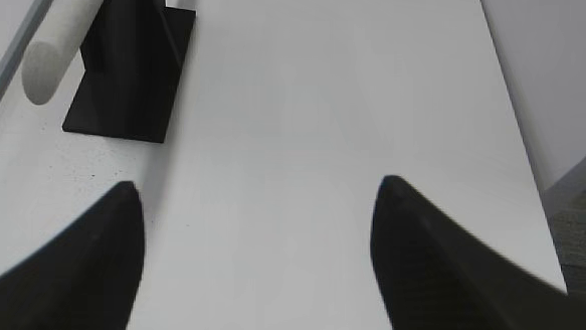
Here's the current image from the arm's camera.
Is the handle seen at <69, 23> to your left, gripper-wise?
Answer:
yes
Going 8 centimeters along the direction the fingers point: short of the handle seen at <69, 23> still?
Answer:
yes
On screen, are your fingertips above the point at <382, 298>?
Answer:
yes
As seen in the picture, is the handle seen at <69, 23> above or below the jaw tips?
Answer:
above
